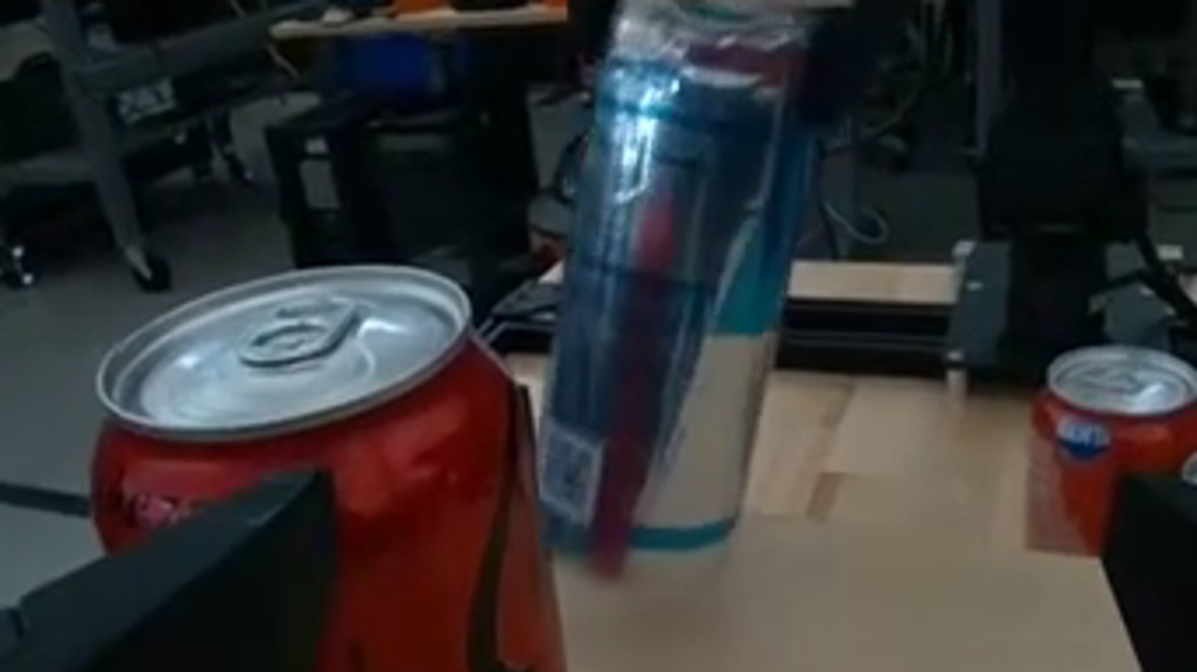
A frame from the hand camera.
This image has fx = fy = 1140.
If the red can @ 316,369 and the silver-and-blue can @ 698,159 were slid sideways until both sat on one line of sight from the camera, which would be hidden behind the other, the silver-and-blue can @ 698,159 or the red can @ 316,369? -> The silver-and-blue can
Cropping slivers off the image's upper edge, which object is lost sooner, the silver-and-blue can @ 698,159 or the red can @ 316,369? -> The silver-and-blue can
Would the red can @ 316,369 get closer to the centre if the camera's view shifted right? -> No
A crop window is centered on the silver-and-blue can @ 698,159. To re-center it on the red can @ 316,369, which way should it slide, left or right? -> Left
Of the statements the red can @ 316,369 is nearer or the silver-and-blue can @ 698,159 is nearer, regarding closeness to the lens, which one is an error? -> The silver-and-blue can is nearer
